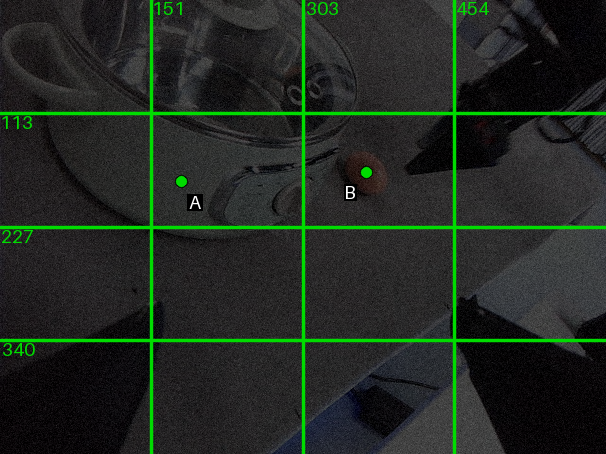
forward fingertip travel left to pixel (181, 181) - 17.7 cm
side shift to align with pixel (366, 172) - 6.7 cm right
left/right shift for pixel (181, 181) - 8.9 cm left
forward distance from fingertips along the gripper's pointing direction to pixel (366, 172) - 38.3 cm
